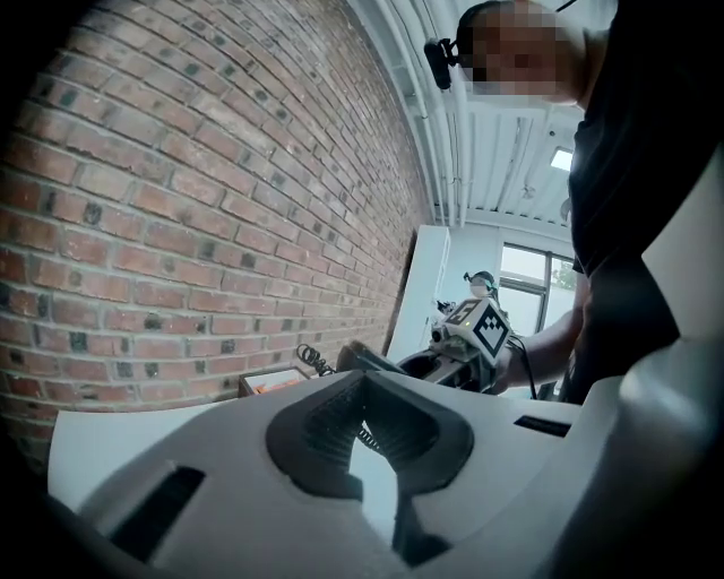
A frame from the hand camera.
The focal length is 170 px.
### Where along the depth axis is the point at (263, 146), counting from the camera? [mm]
331 millimeters.

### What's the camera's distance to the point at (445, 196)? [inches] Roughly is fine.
77 inches.

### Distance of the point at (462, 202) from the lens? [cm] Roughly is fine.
187 centimeters.

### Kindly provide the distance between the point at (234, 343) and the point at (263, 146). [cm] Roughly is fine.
53 centimeters.

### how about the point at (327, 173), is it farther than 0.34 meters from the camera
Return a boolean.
True

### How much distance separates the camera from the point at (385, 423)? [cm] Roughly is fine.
7 centimeters.

